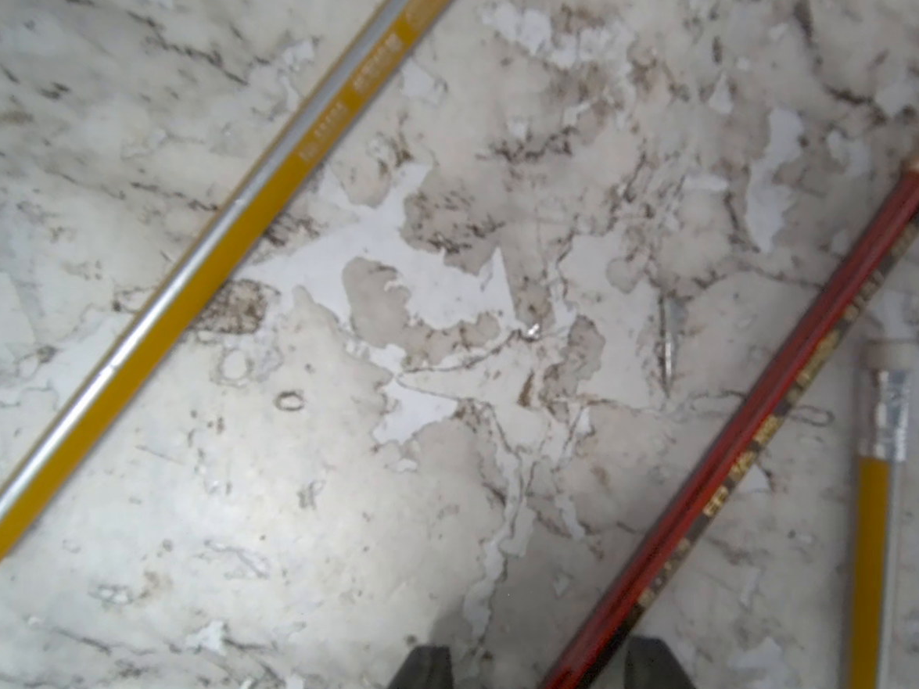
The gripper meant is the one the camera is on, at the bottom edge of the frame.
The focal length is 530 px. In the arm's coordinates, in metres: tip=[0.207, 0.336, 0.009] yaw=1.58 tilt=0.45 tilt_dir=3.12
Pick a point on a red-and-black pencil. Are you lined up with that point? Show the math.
Red-and-black pencil: pixel (786, 399)
Where the gripper would land: (527, 666)
Offset right in the image ≈ 0.045 m
Offset up in the image ≈ 0.048 m
Image right, in the arm's axes = (cos(yaw), sin(yaw)) = (cos(1.58), sin(1.58)) = (-0.009, 1.000)
Image up, in the arm's axes = (-sin(yaw), cos(yaw)) = (-1.000, -0.009)
Move = offset right × image right + offset up × image up = 0.045 × (-0.009, 1.000) + 0.048 × (-1.000, -0.009) = (-0.048, 0.045) m
New position = tip + move = (0.207, 0.336) + (-0.048, 0.045) = (0.159, 0.381) m
Distance to move = √((-0.048)² + 0.045²) = 0.066 m
Lined up (within 0.02 m)? 0.066 ≥ 0.02, so no
